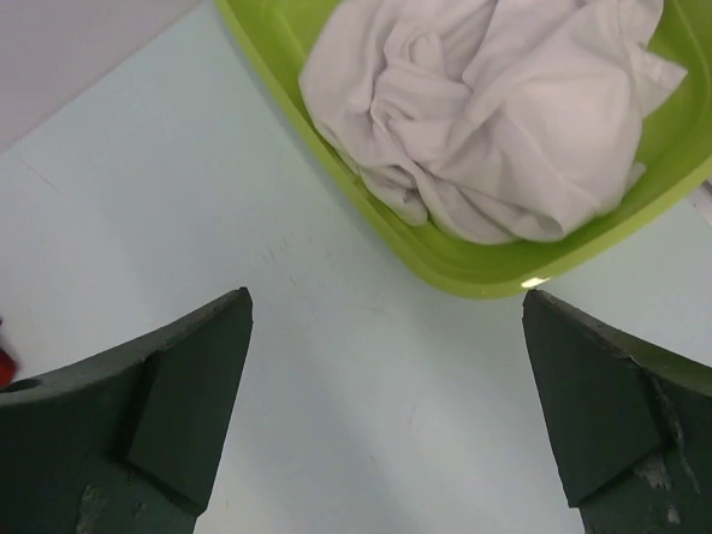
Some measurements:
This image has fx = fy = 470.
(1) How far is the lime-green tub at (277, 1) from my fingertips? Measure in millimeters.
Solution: 321 millimeters.
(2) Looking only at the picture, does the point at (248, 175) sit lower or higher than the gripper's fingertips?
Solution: In the picture, the point at (248, 175) appears higher than the gripper's fingertips.
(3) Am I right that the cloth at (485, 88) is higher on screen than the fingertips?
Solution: Yes.
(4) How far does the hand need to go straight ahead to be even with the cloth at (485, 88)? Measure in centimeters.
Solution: Roughly 18.9 centimeters.
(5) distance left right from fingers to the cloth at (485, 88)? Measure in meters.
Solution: Close to 0.062 meters right.
